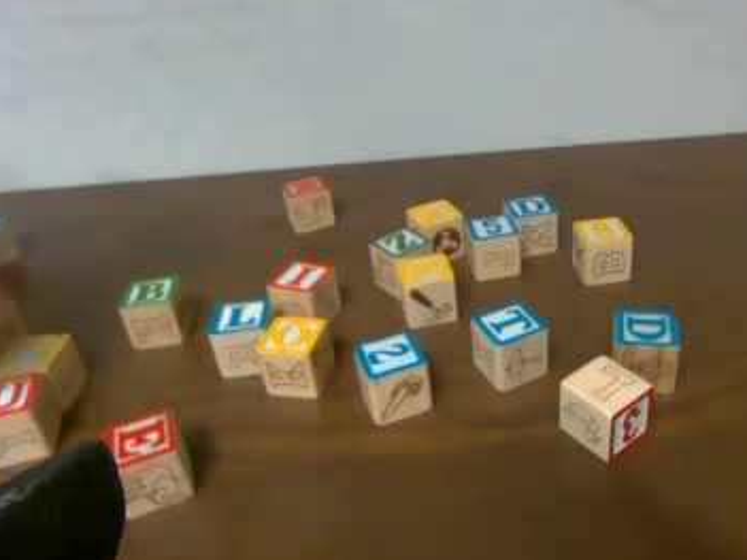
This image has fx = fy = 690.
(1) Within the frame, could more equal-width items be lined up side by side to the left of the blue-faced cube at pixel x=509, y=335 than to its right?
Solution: Yes.
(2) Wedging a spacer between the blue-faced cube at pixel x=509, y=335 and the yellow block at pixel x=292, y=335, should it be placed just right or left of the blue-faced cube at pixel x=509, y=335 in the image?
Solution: Left.
